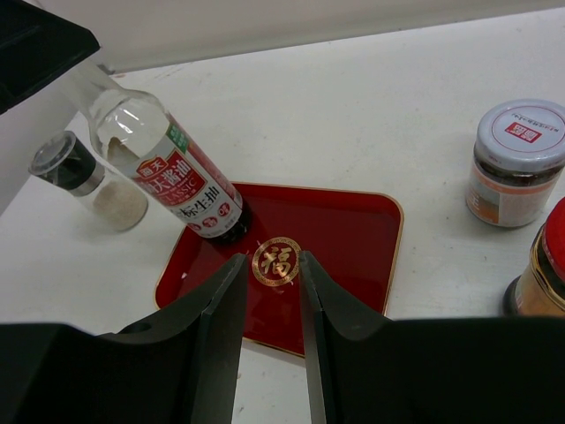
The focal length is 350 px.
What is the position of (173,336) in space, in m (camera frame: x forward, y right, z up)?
(0.063, -0.020, -0.022)

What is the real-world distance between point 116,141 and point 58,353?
26.1 cm

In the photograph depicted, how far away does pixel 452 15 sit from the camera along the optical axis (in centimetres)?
48.4

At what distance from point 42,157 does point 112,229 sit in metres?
0.130

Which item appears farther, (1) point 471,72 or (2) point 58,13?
(2) point 58,13

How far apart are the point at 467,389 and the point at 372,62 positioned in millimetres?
516

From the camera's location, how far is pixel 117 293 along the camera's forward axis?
0.410 meters

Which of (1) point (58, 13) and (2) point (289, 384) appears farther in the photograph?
(1) point (58, 13)

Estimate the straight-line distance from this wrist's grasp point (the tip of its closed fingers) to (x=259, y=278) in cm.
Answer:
21.3

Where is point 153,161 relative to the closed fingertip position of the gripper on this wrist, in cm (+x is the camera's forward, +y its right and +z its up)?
(11.8, -9.6, 6.1)

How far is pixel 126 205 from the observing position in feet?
1.447

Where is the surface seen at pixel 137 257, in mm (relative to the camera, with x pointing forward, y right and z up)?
(430, -182, -53)

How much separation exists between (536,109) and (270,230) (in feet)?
0.840

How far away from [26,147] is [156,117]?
23.48 inches

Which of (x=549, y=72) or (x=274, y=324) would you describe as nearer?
(x=274, y=324)

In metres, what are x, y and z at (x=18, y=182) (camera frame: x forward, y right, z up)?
(0.670, -0.519, 0.064)

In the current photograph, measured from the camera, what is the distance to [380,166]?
0.383 m

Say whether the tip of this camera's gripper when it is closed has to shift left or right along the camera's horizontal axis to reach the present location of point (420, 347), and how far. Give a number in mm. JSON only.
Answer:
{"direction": "right", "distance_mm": 18}

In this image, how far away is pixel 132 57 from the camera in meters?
0.745

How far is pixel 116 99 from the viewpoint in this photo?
243 millimetres

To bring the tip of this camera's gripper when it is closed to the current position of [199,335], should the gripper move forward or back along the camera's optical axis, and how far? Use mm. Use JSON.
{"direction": "back", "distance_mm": 80}

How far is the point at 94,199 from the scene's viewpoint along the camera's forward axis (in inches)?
16.21

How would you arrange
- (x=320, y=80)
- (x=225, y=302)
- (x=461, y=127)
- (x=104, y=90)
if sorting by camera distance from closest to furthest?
(x=225, y=302) < (x=104, y=90) < (x=461, y=127) < (x=320, y=80)

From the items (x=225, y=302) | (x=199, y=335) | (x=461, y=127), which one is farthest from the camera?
(x=461, y=127)

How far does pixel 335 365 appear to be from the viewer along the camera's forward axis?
47 millimetres

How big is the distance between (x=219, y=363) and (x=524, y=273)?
0.703 ft

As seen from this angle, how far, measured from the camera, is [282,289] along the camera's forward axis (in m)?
0.341
